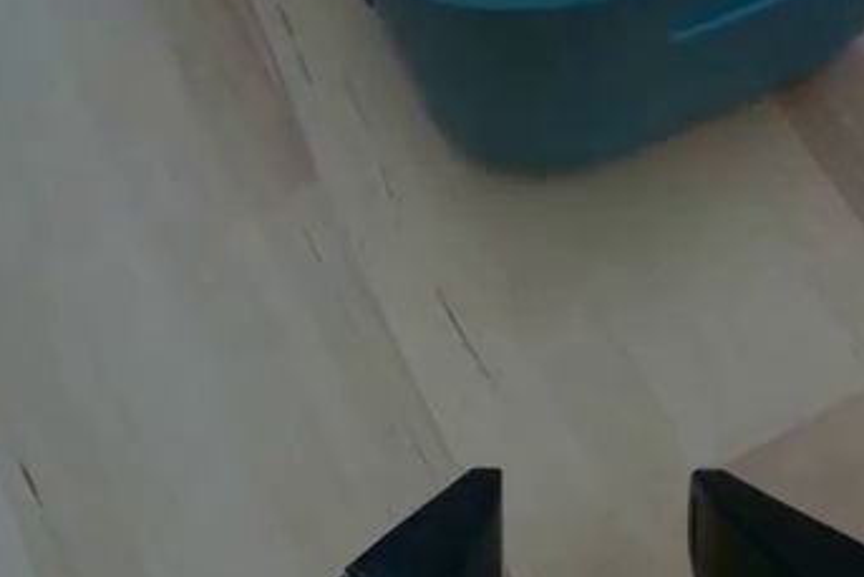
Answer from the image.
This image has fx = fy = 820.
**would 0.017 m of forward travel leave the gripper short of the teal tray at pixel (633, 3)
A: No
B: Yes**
B

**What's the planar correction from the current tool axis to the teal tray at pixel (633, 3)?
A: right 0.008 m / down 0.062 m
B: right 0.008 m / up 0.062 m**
B

